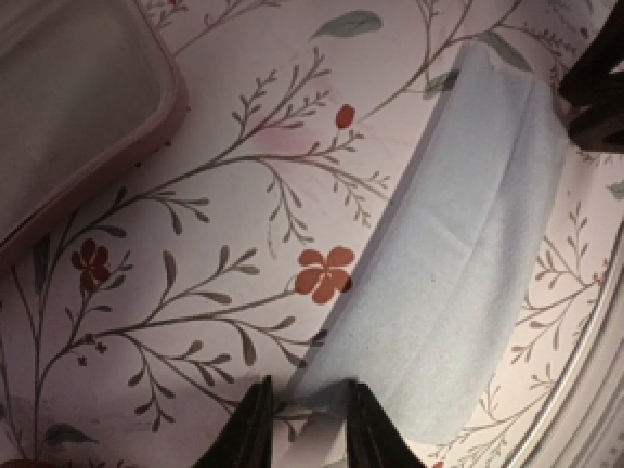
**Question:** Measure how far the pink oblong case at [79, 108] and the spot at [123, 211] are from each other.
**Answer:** 3.8cm.

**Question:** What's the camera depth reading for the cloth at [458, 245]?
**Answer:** 10.2cm.

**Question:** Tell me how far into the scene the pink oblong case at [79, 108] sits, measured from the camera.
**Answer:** 8.5cm.

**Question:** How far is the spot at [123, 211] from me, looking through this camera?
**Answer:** 9.0cm.

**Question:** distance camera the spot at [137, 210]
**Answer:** 9.1cm.

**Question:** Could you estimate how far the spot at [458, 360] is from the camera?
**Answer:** 10.3cm.

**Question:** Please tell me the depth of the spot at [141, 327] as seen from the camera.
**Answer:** 9.1cm.

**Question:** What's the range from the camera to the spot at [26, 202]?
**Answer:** 8.3cm.

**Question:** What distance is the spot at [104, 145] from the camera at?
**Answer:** 8.6cm.

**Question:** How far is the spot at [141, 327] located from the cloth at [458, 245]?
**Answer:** 10.4cm.

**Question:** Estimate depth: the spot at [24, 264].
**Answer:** 8.5cm.

